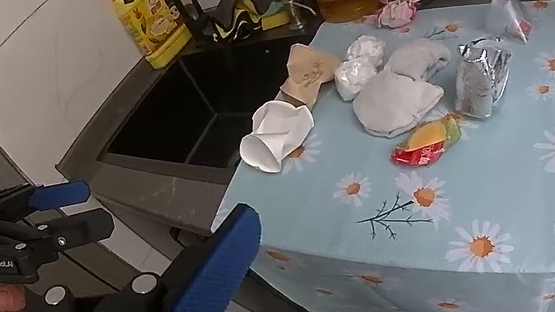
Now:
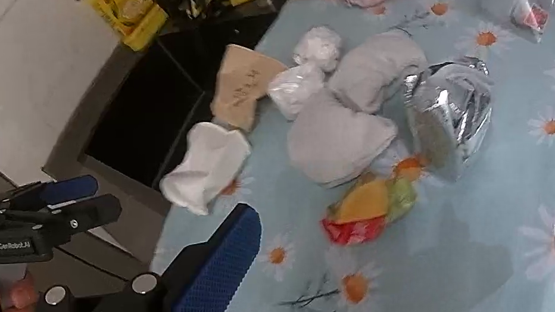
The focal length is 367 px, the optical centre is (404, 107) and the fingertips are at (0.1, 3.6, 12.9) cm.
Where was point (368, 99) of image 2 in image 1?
[420, 74]
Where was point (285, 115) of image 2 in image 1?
[344, 96]
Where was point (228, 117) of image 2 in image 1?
[298, 95]
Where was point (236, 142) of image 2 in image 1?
[305, 114]
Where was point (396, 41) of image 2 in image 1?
[428, 42]
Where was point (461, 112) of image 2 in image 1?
[492, 68]
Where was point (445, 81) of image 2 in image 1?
[483, 47]
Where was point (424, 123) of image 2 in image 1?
[471, 72]
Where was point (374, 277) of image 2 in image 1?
[438, 187]
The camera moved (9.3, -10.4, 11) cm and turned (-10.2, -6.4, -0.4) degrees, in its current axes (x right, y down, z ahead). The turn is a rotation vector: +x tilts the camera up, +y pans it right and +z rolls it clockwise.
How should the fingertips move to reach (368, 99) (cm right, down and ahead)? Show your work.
In image 1: (420, 74)
Lens distortion: small
With the camera's turn undone = (420, 74) rotated by (10.2, 6.4, 0.4) degrees = (463, 6)
Disparity in x = 463 − 368 = 95 px
Pixels from centre = 463 − 404 = 59 px
Depth = (focal length × move right − pixels from centre × move ahead) ÷ disparity = (367 × 9.3 − 59 × 11) ÷ 95 = (3413.1 − 649) ÷ 95 = 2764.1 ÷ 95 = 29.1 cm
Right of the camera = (x − centre x) × depth ÷ focal length = (368 − 404) × 29.1 ÷ 367 = -2.9 cm
Down from the camera = (y − centre y) × depth ÷ focal length = (99 − 107) × 29.1 ÷ 367 = -0.6 cm
Offset = (right, down, depth) − fingertips = (-2.9, -0.6, 29.1) − (0.1, 3.6, 12.9) = (-3.0, -4.2, 16.2) cm
Between the fingers? no
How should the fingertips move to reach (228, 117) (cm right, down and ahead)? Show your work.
In image 1: (298, 95)
Lens distortion: too large to triangulate
Depth by eye ≈ 33.1 cm
Right of the camera ≈ -17.3 cm
Down from the camera ≈ 1.0 cm
Offset = (right, down, depth) − fingertips = (-17.3, 1.0, 33.1) − (0.1, 3.6, 12.9) = (-17.4, -2.6, 20.2) cm
Between the fingers? no
